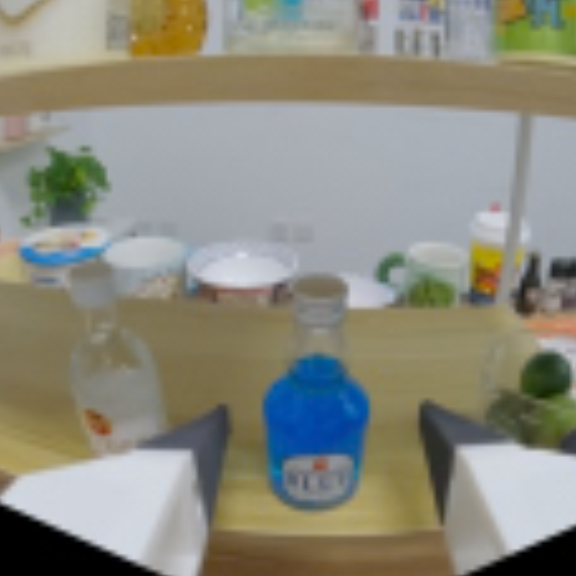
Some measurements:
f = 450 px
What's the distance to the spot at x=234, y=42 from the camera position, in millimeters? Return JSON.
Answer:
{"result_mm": 101}
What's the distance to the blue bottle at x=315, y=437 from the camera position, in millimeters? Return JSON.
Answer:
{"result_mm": 152}
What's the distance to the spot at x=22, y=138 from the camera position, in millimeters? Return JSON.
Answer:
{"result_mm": 1210}
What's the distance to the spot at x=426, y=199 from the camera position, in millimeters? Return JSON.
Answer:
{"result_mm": 1949}
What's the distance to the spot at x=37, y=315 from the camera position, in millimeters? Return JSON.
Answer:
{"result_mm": 307}
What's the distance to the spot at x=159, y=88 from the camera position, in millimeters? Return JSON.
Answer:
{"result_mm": 89}
